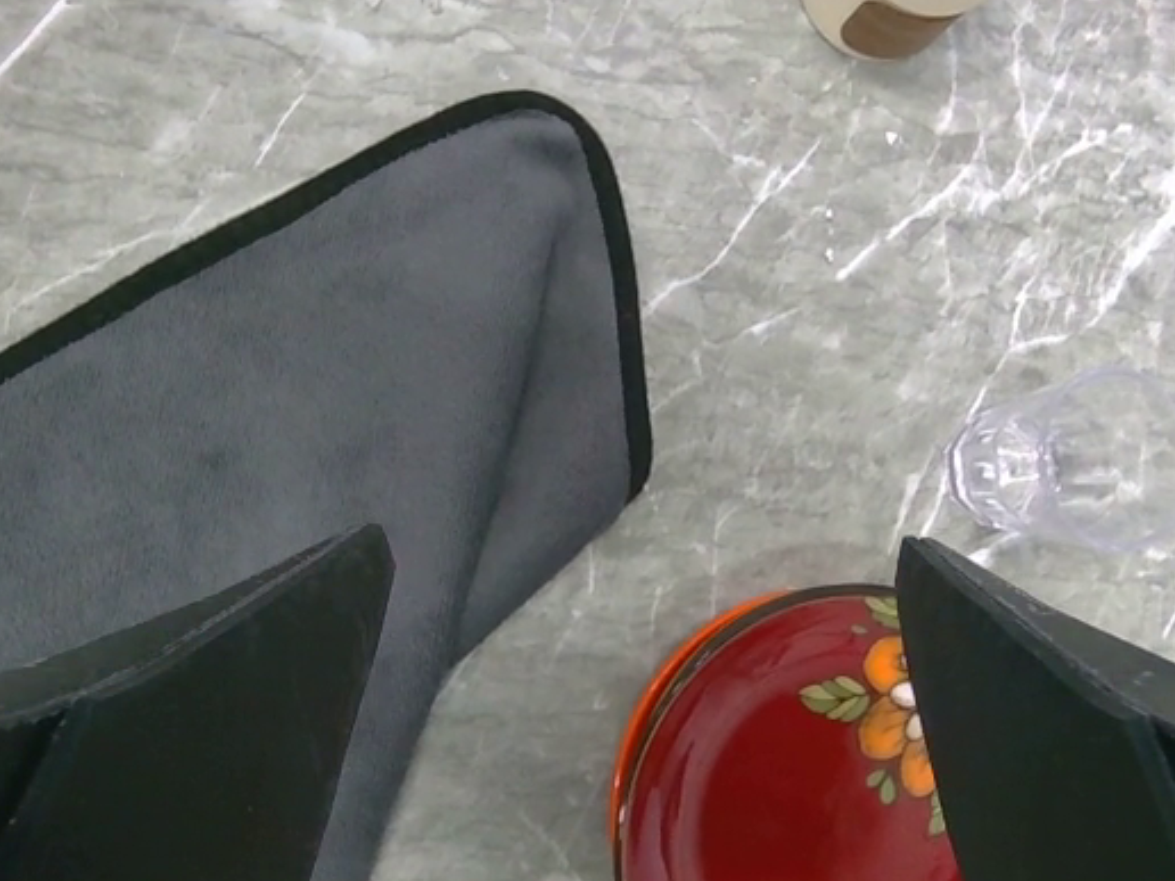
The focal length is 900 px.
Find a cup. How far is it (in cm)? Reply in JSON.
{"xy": [1085, 463], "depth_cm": 38.5}
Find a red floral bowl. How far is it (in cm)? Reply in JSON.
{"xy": [782, 852], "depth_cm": 29.7}
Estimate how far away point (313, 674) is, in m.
0.120
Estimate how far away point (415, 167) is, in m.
0.309
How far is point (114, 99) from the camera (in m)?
0.294
